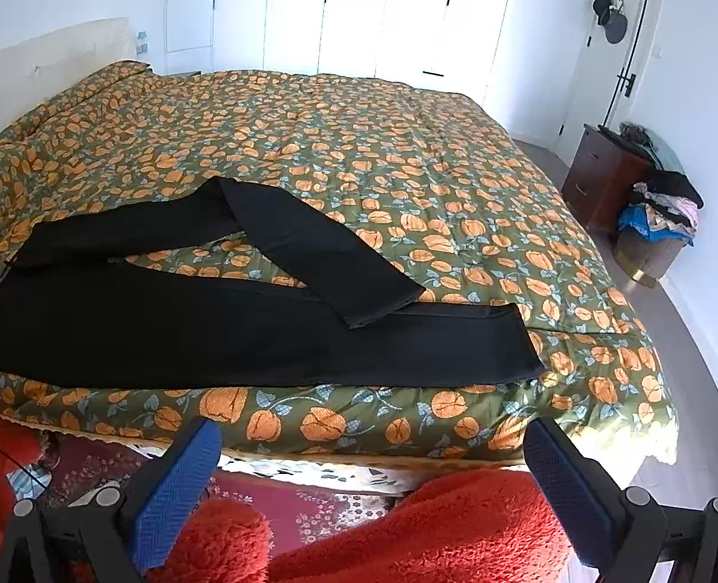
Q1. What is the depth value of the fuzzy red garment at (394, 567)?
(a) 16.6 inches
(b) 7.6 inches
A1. b

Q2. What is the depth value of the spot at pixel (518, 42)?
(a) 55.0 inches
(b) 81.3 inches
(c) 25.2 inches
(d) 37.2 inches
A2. b

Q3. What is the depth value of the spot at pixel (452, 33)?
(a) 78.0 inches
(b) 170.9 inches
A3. a

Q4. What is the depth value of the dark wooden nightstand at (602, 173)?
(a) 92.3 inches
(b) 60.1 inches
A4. b

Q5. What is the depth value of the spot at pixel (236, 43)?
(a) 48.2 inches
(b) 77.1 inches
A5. b

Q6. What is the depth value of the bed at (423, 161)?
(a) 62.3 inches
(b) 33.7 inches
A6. b

